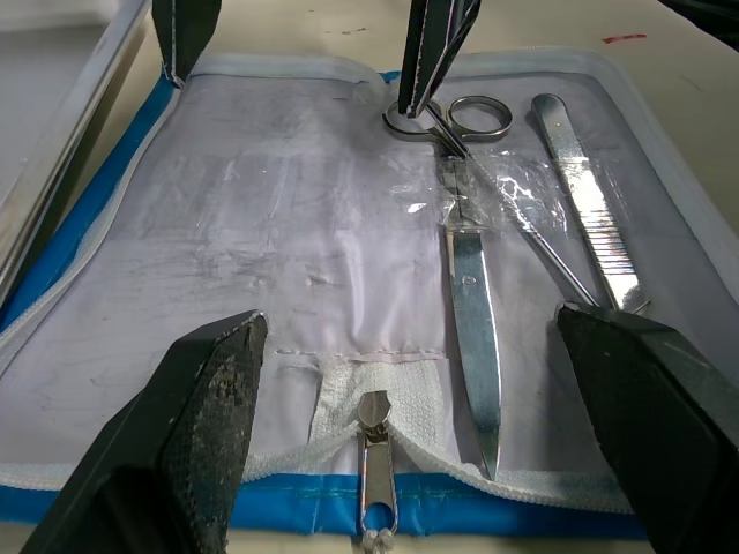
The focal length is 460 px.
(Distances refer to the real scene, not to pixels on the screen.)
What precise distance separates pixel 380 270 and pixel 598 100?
4.23 inches

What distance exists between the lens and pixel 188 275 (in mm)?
109

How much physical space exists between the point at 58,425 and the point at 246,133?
0.100m

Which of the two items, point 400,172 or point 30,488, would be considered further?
point 400,172

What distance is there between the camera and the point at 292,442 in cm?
8.4

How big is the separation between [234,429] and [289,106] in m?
0.118

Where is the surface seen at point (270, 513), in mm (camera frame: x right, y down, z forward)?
(-17, 42, 79)

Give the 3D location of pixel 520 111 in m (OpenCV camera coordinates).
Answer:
(0.051, -0.056, 0.153)

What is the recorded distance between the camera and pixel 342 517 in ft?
0.255

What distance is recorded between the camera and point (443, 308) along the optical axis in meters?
0.101

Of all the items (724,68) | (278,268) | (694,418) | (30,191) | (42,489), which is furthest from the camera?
(724,68)

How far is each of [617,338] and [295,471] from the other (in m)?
0.062

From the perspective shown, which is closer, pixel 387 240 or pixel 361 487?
pixel 361 487

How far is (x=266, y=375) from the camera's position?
0.094 meters

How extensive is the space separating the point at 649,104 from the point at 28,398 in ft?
0.670

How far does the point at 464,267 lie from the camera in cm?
10.7

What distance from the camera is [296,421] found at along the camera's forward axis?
0.086 meters

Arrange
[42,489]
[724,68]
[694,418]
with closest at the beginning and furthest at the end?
[694,418]
[42,489]
[724,68]

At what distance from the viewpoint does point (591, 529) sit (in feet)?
0.246

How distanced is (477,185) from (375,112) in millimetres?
51

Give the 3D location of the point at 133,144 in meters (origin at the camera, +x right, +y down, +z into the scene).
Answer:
(-0.079, -0.044, 0.151)

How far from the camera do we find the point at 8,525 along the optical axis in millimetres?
79

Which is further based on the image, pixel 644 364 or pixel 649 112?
pixel 649 112
